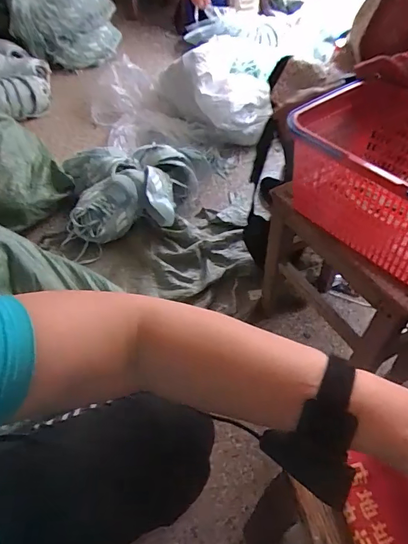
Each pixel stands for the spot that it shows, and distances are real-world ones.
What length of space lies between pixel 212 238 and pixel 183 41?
4.219ft

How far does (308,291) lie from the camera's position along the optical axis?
0.845m

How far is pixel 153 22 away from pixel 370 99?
6.484ft

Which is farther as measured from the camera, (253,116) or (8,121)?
(253,116)

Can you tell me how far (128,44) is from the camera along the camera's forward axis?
2.114m

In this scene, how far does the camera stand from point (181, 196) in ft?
4.221

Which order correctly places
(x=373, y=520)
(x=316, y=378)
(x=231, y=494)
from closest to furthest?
(x=316, y=378) < (x=373, y=520) < (x=231, y=494)

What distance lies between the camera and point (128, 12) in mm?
2150

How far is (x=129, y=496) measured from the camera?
463 mm

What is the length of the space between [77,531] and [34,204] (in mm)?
896

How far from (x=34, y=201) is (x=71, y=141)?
0.581 metres

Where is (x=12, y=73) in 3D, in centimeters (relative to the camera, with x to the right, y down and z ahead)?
(-73.3, -76.0, 157.4)

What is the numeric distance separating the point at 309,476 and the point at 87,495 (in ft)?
0.913

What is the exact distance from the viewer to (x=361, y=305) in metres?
1.113

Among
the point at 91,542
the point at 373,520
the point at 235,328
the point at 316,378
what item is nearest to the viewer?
the point at 316,378

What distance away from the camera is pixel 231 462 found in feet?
2.804

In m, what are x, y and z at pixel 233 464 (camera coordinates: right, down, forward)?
(0.062, 0.400, 0.852)

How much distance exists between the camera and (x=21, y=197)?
1.134 meters

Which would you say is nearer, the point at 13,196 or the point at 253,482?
the point at 253,482

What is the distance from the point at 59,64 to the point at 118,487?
6.283 ft

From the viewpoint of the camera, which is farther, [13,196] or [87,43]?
[87,43]

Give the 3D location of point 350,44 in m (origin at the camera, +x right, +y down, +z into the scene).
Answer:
(0.356, -0.551, 0.996)

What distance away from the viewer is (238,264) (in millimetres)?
1150
